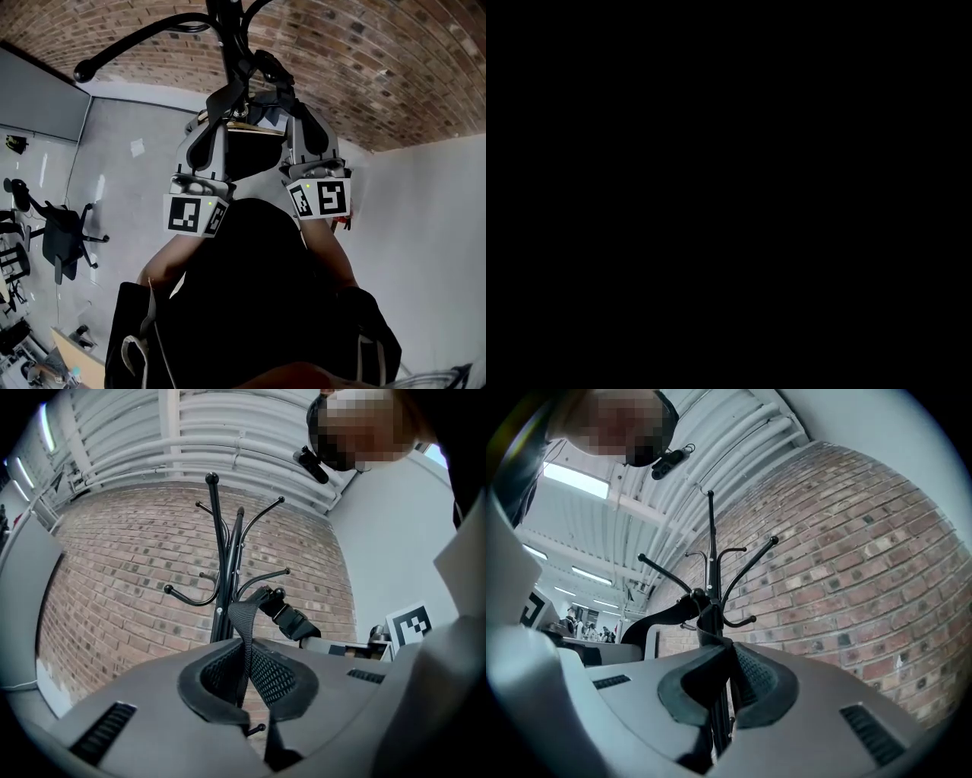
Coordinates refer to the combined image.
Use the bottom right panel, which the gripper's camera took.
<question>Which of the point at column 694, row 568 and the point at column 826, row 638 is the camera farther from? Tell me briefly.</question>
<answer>The point at column 694, row 568, I'd say.</answer>
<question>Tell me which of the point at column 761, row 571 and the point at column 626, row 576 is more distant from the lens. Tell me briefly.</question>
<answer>The point at column 626, row 576 lies farther out.</answer>
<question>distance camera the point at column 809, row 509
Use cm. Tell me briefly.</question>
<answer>Its depth is about 43.5 cm.</answer>
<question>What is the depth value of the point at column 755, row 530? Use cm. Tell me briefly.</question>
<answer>The point at column 755, row 530 sits about 65.7 cm away.</answer>
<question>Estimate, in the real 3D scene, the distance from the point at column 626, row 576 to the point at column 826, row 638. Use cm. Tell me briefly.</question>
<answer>374.2 cm</answer>
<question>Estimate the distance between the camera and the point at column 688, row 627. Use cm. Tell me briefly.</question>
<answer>Somewhere near 29.3 cm.</answer>
